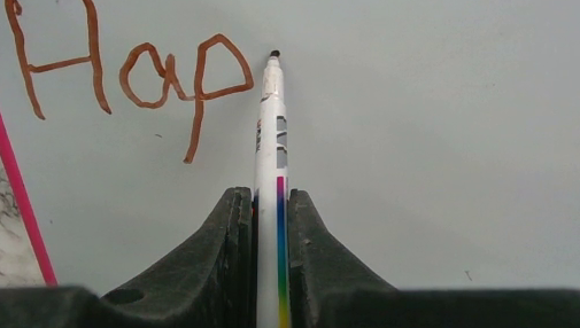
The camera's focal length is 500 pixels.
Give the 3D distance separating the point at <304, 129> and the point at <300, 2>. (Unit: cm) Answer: Around 6 cm.
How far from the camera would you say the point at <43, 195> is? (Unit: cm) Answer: Around 23 cm.
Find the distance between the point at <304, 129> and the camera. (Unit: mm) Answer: Around 223 mm.
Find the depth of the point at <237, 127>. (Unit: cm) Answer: Around 22 cm.
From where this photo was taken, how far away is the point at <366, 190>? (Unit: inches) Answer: Around 10 in.
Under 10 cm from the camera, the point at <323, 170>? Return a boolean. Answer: False
